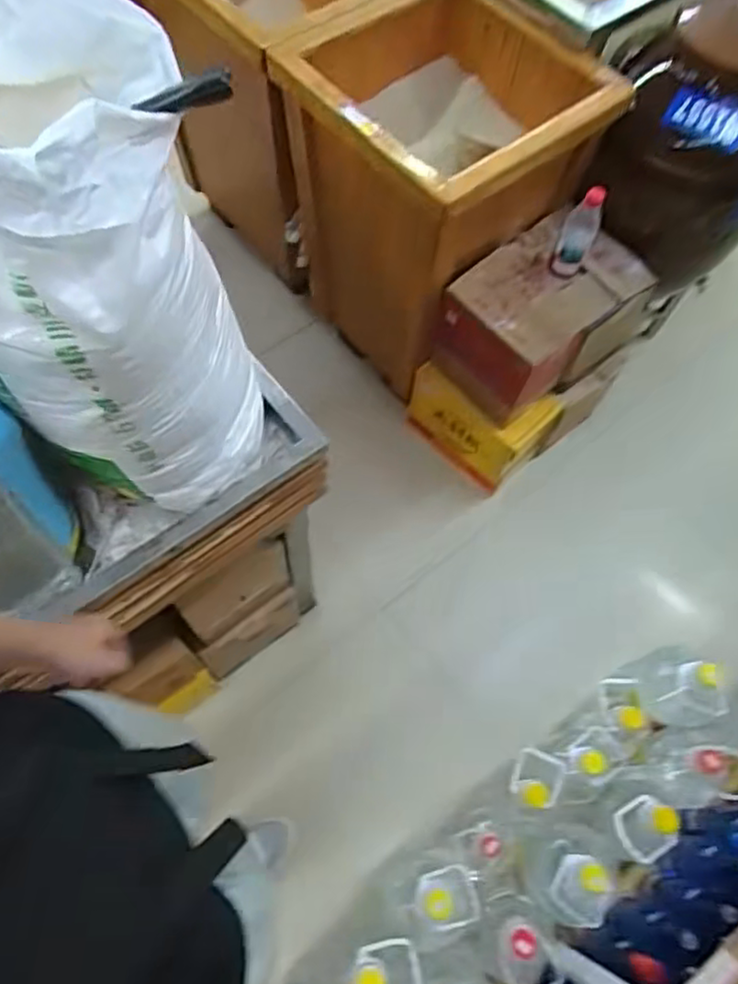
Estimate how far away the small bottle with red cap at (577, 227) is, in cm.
136.1
